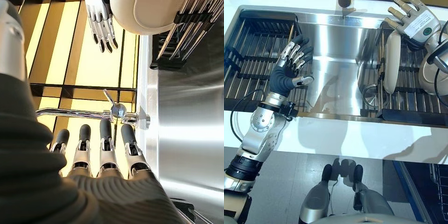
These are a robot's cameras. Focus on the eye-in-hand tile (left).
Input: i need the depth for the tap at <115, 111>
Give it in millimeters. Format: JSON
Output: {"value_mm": 392}
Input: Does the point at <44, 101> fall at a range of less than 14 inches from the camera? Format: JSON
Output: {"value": false}
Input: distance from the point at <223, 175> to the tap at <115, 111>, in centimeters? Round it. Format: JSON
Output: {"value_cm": 23}
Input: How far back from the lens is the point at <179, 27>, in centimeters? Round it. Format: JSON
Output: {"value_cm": 30}
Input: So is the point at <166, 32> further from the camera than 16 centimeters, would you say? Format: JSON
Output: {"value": true}
